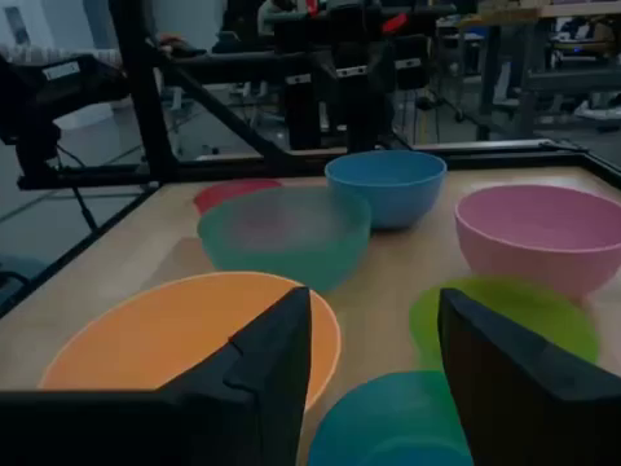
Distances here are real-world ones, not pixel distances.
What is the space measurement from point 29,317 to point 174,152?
0.41 metres

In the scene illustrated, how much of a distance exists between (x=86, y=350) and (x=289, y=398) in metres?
0.25

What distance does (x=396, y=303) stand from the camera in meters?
0.38

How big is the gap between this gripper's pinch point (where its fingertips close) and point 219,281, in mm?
230

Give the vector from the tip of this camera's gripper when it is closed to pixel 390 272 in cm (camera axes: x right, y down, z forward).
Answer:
(6.7, 2.2, 32.5)

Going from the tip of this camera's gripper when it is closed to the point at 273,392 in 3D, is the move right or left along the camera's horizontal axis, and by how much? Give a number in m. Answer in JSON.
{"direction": "left", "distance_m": 0.021}

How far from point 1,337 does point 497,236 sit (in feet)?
1.59

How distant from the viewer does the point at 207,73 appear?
1.06 m

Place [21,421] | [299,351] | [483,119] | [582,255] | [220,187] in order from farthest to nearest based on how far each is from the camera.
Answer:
[483,119], [220,187], [582,255], [299,351], [21,421]

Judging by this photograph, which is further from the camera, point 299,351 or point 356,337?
point 356,337

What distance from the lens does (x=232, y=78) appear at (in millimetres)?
1076

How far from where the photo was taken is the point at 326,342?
10.10 inches

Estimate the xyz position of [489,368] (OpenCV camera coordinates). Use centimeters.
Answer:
(3.2, 2.4, 7.3)

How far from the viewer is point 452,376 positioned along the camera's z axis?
0.301 ft

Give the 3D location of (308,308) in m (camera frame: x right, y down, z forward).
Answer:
(0.000, 0.017, 0.094)

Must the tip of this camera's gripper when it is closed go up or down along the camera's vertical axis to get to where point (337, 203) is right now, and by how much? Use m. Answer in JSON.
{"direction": "up", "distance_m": 0.051}

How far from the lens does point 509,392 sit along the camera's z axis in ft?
0.22

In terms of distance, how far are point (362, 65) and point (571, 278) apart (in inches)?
13.42

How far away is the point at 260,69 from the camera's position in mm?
1073

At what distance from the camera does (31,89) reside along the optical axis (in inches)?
28.05

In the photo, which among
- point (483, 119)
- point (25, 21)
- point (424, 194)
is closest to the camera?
point (424, 194)

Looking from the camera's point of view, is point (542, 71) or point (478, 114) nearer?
point (542, 71)

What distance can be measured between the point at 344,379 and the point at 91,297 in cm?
28.7

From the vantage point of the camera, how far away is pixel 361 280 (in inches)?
16.63

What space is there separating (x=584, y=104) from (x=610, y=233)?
2854 millimetres

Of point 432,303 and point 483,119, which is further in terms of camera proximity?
point 483,119

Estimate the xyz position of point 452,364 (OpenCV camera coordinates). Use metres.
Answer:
(0.031, 0.029, 0.091)
